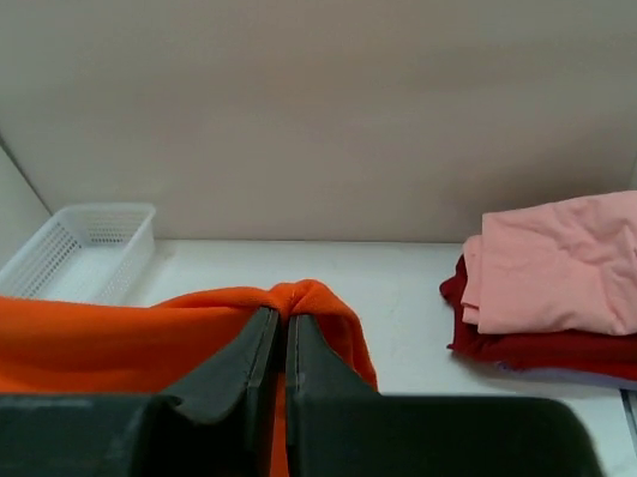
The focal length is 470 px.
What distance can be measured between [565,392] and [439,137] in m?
0.425

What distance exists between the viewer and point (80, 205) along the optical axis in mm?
1037

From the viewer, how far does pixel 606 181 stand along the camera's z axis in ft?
2.541

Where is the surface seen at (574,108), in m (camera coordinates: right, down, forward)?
(0.374, -0.190, 0.704)

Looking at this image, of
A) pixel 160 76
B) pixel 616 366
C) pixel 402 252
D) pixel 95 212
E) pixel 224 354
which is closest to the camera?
pixel 224 354

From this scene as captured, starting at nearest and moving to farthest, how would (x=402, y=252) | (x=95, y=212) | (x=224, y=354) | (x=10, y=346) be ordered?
(x=224, y=354) → (x=10, y=346) → (x=402, y=252) → (x=95, y=212)

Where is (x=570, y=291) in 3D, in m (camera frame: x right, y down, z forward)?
(0.341, 0.073, 0.638)

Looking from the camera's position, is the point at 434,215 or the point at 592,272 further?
the point at 434,215

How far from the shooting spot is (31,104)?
0.876m

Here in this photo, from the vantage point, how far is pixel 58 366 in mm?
174

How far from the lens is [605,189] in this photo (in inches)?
30.91

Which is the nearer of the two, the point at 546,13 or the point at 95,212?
the point at 546,13

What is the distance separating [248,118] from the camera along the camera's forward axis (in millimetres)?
809

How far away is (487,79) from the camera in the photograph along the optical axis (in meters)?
0.698

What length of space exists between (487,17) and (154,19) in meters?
0.484

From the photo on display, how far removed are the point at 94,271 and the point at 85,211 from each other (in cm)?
14.0

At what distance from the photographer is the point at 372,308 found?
82.1cm

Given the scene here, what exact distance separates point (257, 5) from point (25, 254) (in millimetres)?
713

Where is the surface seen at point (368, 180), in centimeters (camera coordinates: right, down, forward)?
(9.0, -10.3, 85.5)

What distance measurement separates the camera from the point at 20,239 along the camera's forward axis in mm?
1021

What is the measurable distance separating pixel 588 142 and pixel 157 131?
0.722 metres

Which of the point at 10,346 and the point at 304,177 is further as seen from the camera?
the point at 304,177

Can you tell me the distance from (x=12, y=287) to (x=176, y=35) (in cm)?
62.5
